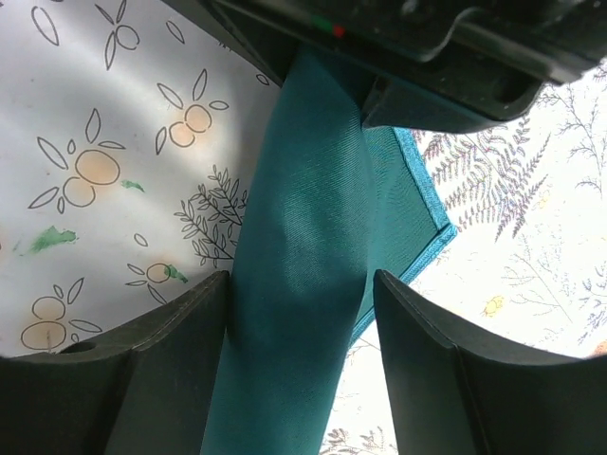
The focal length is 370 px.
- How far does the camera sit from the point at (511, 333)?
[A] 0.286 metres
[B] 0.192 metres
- A
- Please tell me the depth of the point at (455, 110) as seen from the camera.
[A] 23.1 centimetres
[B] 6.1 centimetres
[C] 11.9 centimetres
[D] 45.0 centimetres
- B
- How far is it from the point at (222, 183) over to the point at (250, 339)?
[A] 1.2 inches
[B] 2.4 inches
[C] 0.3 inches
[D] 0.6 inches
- B
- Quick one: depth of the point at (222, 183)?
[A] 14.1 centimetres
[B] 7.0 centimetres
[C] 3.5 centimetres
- A
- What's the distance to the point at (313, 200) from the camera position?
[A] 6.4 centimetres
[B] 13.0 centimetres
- B
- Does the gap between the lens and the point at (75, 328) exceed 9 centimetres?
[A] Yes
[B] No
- A
